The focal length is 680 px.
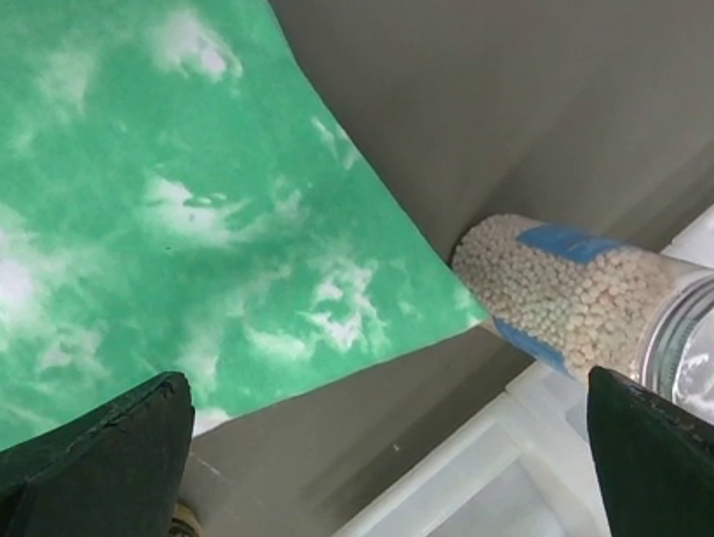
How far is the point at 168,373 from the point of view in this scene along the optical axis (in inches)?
5.73

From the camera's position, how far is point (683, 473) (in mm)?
96

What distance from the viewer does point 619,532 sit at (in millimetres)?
124

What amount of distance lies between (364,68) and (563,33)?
0.107 meters

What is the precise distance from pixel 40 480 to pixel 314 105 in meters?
0.204

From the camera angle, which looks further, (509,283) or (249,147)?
(509,283)

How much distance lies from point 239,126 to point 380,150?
77 mm

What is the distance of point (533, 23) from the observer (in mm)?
327

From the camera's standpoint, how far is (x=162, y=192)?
0.845ft

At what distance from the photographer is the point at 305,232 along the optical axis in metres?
0.271

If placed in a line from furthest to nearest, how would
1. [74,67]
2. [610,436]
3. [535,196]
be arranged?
[535,196]
[74,67]
[610,436]

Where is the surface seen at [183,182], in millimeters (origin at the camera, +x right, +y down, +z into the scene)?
(-65, -32, 258)

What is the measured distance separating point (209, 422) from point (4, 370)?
8.0 cm

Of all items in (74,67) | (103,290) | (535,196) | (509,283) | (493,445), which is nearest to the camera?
(74,67)

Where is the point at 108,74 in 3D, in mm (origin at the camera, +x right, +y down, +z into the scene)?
(-85, -67, 239)

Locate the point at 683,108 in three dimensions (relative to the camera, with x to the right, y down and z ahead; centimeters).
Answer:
(18.1, -8.8, 37.2)

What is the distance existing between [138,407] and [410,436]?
0.253m

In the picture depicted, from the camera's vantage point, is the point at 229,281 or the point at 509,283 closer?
the point at 229,281

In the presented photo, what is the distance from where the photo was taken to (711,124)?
38.2cm

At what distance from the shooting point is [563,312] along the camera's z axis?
259mm

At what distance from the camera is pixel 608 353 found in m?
0.234

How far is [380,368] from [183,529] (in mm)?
118

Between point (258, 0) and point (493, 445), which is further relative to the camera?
point (493, 445)
